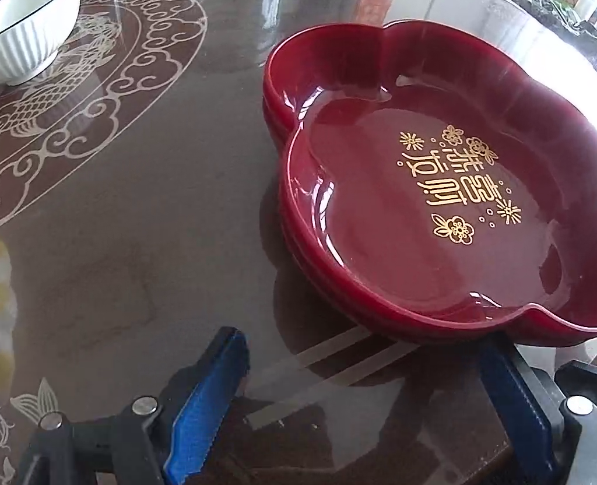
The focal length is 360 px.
Prompt: Distance of the surface at (175, 187) from the lens (inches)? Answer in JSON.
Response: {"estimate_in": 6.3}

Prompt: Say the depth of the surface at (580, 91). Give it in inches. Answer in JSON.
Response: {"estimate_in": 10.8}

Prompt: Need depth of the surface at (151, 49) from the camera. Give it in inches. Answer in JSON.
Response: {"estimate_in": 8.6}

Prompt: Give the depth of the surface at (591, 55) relative to the camera. Give it in inches. Answer in JSON.
Response: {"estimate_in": 17.2}

Prompt: Quick sanity check: the surface at (447, 411) more than 3 inches out from the camera? Answer in JSON.
Response: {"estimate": true}

Prompt: Which of these is closer to the viewer: the surface at (451, 365) or the surface at (580, 329)? Answer in JSON.
Response: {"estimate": "surface at (580, 329)"}

